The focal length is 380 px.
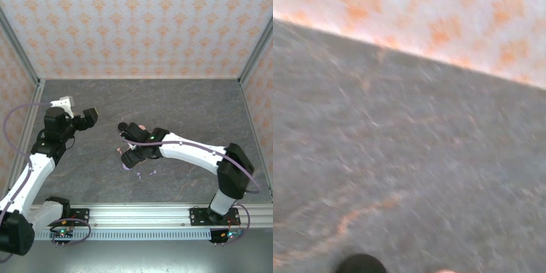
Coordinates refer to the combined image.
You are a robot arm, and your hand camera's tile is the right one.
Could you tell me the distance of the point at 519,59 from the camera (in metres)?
0.697

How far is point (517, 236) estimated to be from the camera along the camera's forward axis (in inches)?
18.40

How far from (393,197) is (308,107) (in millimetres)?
135

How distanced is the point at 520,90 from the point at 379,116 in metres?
0.320

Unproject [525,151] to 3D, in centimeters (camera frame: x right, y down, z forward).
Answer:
(16.5, 2.3, 58.4)

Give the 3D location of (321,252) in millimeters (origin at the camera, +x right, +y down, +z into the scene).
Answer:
(-76, 101, 321)

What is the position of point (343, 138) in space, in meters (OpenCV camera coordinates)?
(-0.073, 0.003, 0.412)

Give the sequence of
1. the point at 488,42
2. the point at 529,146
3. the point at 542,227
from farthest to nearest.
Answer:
the point at 488,42
the point at 529,146
the point at 542,227

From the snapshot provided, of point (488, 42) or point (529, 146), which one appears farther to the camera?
point (488, 42)

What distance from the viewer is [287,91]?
0.408m

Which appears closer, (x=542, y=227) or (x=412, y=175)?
(x=412, y=175)

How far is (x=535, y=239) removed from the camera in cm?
48.3

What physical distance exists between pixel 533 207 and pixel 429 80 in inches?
8.72

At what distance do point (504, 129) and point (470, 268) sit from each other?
9.92 inches

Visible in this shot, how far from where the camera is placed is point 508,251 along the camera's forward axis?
1.460 ft

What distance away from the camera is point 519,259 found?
447mm

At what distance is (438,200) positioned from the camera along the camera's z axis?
43.2 cm

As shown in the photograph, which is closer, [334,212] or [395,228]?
[334,212]

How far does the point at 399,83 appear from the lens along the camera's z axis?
523 mm

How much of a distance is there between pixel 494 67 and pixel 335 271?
488mm

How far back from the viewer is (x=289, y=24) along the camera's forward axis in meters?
0.475

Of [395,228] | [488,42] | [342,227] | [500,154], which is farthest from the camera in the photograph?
[488,42]

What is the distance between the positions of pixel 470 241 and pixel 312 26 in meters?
0.347
